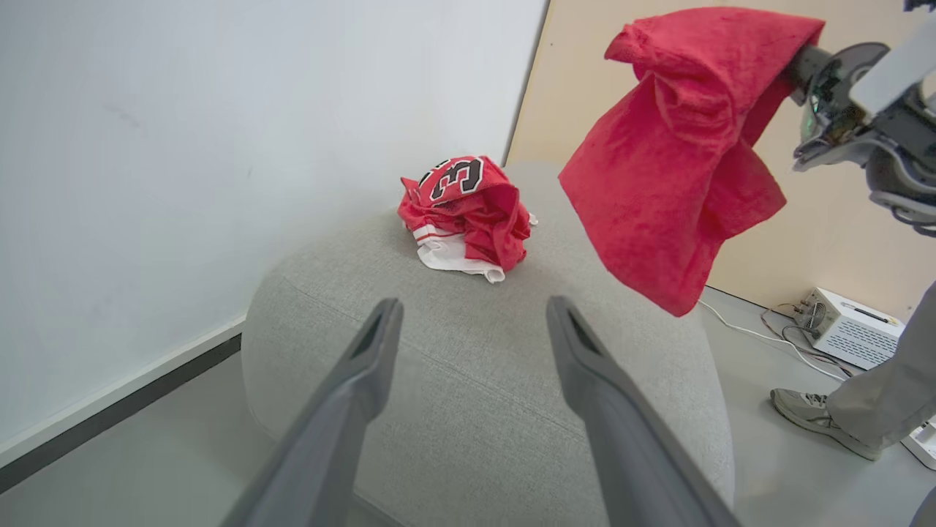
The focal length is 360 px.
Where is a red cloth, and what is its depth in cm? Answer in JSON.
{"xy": [463, 200], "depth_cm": 40.4}
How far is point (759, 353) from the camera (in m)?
1.05
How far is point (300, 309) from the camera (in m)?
0.37
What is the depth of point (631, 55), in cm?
23.2
